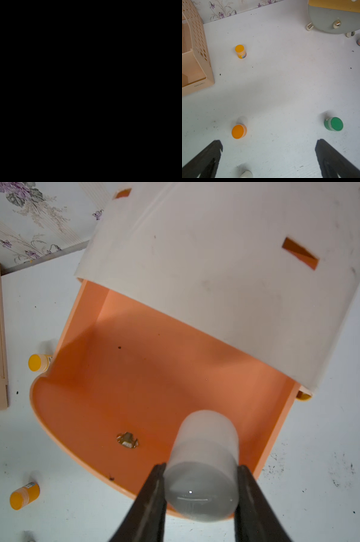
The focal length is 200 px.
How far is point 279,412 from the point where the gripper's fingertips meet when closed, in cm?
7.4

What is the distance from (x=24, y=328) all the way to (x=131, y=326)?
405 millimetres

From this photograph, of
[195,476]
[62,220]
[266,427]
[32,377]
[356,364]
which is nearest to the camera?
[195,476]

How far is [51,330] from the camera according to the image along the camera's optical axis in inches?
17.83

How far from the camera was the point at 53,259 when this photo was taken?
464mm

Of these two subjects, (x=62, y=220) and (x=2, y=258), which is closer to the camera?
(x=62, y=220)

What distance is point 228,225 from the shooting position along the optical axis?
101 millimetres

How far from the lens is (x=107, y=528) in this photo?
393 millimetres

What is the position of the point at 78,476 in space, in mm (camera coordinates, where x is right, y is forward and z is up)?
(-195, 416, -209)

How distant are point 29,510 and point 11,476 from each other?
0.253 feet

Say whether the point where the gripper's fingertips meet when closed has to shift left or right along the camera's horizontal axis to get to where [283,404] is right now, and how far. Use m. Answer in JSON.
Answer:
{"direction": "right", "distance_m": 0.062}

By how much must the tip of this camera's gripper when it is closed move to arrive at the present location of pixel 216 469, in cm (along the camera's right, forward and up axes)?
(0.6, -1.6, 1.0)

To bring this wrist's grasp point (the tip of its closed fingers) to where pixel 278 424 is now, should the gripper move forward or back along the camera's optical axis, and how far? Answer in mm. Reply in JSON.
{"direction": "forward", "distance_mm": 37}

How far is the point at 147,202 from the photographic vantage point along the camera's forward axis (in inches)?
4.48

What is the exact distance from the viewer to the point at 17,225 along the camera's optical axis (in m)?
0.420

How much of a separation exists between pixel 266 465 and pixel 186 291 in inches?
12.44

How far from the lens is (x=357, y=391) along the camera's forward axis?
28.3 cm

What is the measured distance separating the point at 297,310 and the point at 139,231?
96mm

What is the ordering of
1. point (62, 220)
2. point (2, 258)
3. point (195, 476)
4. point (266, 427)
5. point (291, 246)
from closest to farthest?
point (195, 476) < point (291, 246) < point (266, 427) < point (62, 220) < point (2, 258)

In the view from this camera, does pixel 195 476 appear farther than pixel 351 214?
No

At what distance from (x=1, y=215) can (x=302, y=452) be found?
0.652m

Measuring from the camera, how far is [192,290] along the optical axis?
104 millimetres

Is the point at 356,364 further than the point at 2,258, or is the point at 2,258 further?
the point at 2,258

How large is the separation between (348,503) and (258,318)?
0.350 meters

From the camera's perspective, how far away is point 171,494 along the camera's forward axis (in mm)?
83

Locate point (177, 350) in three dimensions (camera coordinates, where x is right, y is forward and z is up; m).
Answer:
(-0.001, 0.184, 0.009)

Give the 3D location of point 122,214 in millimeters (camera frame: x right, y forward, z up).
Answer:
(-34, 122, 81)
